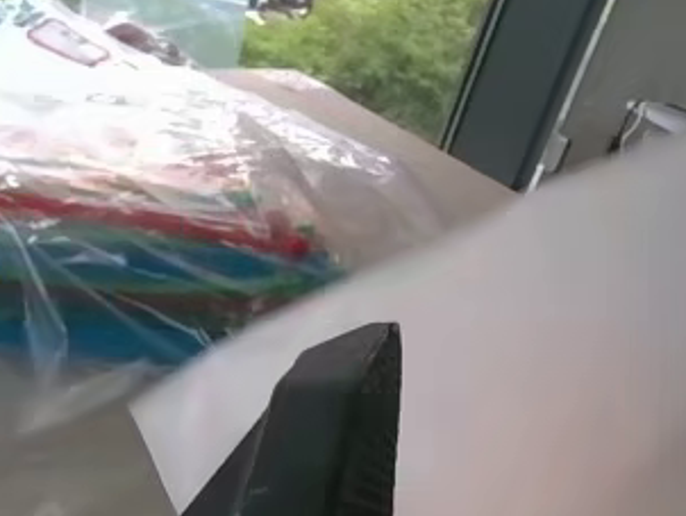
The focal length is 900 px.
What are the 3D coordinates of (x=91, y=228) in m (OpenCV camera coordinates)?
(-0.076, -0.009, 0.290)

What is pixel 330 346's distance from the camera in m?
0.090

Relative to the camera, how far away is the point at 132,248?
293 millimetres

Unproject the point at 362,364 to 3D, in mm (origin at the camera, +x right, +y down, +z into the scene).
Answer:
(2, 10, 82)

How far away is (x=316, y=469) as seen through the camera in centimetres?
6.8

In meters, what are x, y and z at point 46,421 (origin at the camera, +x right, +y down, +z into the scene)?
(-0.073, 0.041, 0.235)

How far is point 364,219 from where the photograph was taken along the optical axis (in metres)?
0.408

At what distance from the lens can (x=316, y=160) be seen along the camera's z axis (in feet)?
1.353

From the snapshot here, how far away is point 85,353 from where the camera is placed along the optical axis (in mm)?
260

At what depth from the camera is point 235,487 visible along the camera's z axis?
2.76 inches

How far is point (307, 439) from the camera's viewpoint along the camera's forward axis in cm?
7.1

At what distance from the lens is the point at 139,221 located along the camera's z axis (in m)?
0.301
